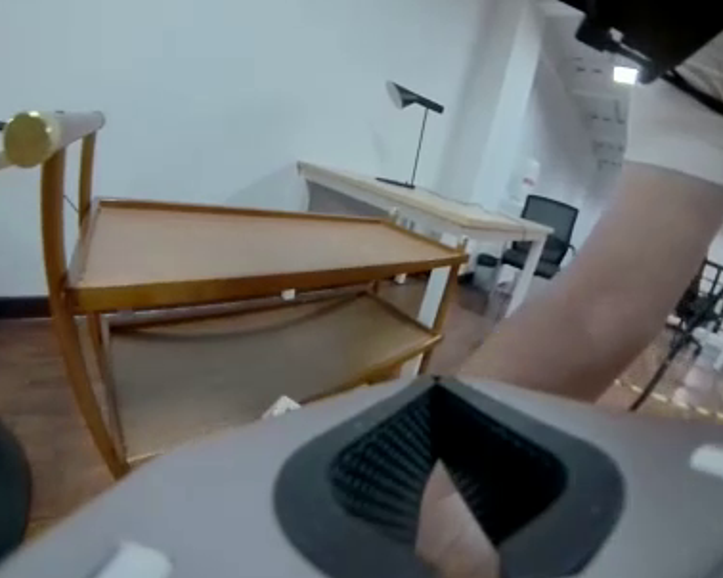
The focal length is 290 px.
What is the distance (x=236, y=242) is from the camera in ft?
1.224

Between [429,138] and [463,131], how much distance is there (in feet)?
1.180

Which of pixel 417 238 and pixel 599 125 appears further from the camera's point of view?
pixel 599 125

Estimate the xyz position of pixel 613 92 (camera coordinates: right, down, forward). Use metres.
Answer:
(3.035, -2.338, 2.179)

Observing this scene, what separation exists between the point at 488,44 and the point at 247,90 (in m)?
1.824

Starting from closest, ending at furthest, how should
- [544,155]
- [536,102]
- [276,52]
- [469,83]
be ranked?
[276,52]
[469,83]
[536,102]
[544,155]

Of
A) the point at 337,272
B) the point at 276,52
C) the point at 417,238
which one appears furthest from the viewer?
the point at 276,52

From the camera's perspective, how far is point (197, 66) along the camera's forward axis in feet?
2.780

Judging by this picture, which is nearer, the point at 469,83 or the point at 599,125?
the point at 469,83

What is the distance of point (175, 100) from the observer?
0.874 metres

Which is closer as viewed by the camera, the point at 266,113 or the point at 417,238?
the point at 417,238

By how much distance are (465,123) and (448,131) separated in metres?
0.178

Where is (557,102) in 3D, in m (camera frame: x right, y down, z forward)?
(2.405, -2.294, 2.589)

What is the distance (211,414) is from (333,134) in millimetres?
1314

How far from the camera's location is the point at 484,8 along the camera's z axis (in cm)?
138.2

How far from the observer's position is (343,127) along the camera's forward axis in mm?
1327

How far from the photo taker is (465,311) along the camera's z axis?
1880 mm

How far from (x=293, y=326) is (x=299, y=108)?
1.028 metres

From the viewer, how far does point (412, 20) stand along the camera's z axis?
1.190m

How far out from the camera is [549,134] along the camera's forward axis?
2778 millimetres

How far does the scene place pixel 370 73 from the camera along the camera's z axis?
4.085 feet

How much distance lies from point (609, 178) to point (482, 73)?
12.216 feet

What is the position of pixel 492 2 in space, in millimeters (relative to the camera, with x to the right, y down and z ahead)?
(923, -2165, 1388)
